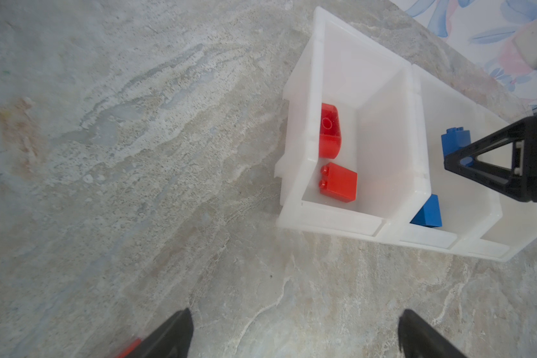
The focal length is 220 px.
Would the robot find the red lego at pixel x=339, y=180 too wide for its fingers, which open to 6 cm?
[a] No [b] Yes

a

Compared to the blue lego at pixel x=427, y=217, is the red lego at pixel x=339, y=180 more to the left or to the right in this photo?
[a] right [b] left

b

